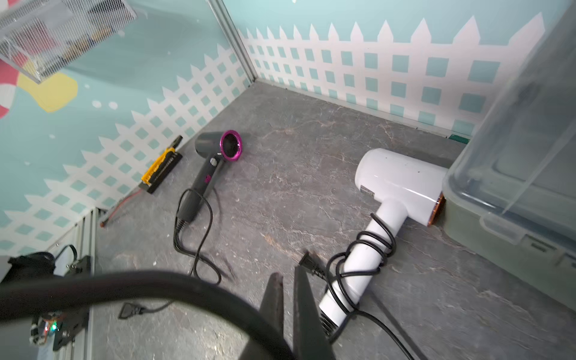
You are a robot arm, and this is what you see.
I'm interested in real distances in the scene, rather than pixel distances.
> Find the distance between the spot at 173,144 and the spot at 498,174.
About 734 millimeters.
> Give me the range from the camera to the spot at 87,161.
About 629 millimeters.
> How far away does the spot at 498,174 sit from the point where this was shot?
About 160 millimeters.
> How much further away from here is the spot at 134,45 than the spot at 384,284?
About 320 millimeters.
